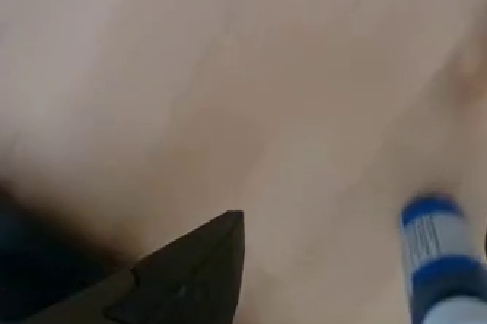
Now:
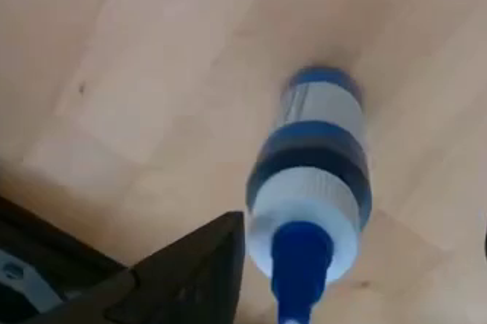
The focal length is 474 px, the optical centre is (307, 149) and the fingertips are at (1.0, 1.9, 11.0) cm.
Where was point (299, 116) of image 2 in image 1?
[437, 250]
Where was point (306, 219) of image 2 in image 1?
out of view
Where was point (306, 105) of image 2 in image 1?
[439, 239]
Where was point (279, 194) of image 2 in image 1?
out of view
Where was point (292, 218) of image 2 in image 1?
out of view
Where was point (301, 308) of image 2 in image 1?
out of view
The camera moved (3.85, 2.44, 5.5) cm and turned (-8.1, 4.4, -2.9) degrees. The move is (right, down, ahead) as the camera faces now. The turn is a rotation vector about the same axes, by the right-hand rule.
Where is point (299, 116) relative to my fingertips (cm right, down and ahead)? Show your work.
Same point in image 1: (437, 250)
Lens distortion: small
Without the rotation = (437, 250) rotated by (8.1, -4.4, 2.9) degrees = (393, 186)
Shift in x = 393 - 299 = 94 px
Pixels from centre = 393 - 307 = 86 px
Depth = (focal length * move right - pixels from centre * move ahead) / shift = (474 * 3.85 - 86 * 5.5) / 94 = (1824.9 - 473) / 94 = 1351.9 / 94 = 14.4 cm
Right of the camera = (x - centre x) * depth / focal length = (299 - 307) * 14.4 / 474 = -0.2 cm
Down from the camera = (y - centre y) * depth / focal length = (116 - 149) * 14.4 / 474 = -1.0 cm
From the fingertips = (right, down, depth) - fingertips = (-0.2, -1.0, 14.4) - (1.0, 1.9, 11.0) = (-1.2, -2.9, 3.4) cm
Would closing now pinch that exact spot? no
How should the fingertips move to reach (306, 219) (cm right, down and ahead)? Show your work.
Same point in image 1: out of view, so can't triangulate
Depth by eye: about 11.2 cm
Right of the camera = (x - centre x) * depth / focal length = (306 - 307) * 11.2 / 474 = 0.0 cm
Down from the camera = (y - centre y) * depth / focal length = (219 - 149) * 11.2 / 474 = 1.7 cm
From the fingertips = (right, down, depth) - fingertips = (0.0, 1.7, 11.2) - (1.0, 1.9, 11.0) = (-1.0, -0.2, 0.2) cm
Would closing now pinch that exact spot? yes
